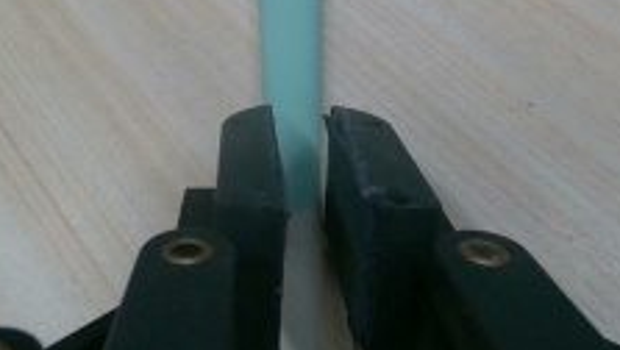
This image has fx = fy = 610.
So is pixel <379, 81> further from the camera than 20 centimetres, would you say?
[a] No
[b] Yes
a
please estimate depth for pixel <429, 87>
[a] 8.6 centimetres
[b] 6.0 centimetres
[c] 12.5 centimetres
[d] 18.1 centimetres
c
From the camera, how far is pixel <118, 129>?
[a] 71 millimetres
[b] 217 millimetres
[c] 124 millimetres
c
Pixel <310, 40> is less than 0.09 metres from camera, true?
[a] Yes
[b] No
b
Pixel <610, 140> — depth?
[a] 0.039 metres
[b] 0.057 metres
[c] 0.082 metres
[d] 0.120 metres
d
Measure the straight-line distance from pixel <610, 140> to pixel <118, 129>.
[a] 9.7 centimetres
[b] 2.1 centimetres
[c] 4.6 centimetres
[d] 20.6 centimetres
a
